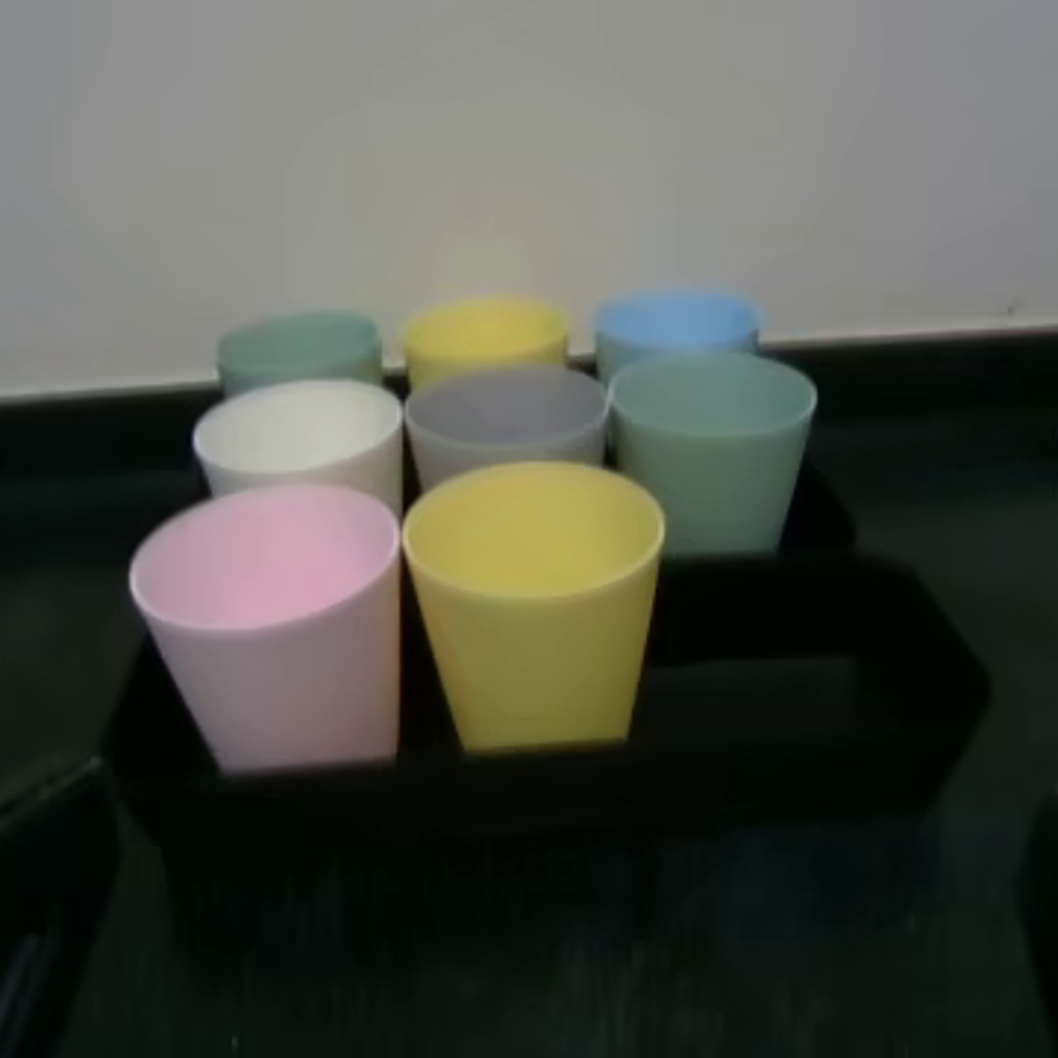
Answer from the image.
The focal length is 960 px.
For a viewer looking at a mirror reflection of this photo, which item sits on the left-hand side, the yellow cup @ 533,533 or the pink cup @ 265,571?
the yellow cup

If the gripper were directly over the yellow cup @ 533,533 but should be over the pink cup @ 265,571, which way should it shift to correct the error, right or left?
left

